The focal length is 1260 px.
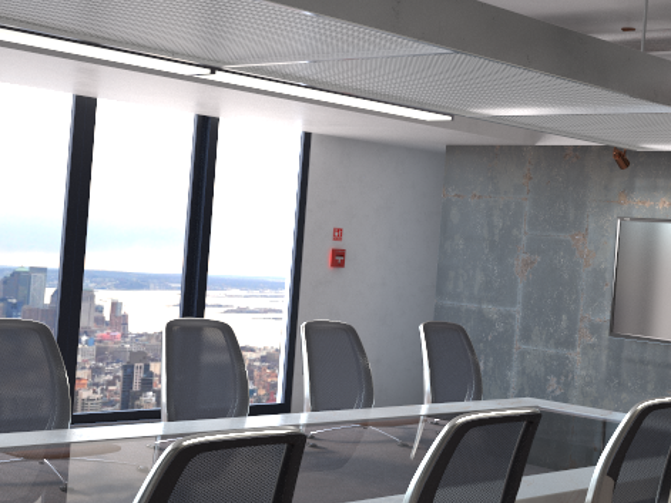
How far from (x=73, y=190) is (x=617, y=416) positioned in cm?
481

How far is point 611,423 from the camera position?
6.57 metres

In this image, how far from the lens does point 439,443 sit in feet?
11.4

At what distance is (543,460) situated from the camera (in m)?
5.25

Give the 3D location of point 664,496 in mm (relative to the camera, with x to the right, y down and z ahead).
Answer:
(1182, 883, 4470)

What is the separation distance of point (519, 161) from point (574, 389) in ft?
6.59

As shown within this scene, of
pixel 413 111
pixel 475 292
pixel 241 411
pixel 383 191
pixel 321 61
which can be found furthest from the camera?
pixel 383 191

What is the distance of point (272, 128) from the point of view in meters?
11.1

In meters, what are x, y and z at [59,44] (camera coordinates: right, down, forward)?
(-1.33, -1.00, 6.25)

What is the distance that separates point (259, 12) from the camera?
13.3 ft

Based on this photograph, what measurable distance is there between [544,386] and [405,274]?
2.36 m

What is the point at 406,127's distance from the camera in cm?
1000

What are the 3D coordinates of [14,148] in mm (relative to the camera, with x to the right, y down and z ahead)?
(-2327, -751, 9479)

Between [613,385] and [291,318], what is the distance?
2.99 m

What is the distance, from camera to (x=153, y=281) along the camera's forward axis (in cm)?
1040

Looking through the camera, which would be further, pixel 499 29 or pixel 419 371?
pixel 419 371

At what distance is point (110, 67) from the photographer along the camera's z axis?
7.73 m

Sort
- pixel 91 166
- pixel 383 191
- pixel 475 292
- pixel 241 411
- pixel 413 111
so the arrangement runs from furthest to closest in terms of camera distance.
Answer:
1. pixel 383 191
2. pixel 475 292
3. pixel 91 166
4. pixel 413 111
5. pixel 241 411

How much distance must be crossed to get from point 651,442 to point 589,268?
5.91 meters

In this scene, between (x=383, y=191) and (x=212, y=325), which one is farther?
(x=383, y=191)

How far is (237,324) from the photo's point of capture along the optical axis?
1095 centimetres

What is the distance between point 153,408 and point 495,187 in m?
3.42

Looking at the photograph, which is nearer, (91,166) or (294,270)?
(91,166)
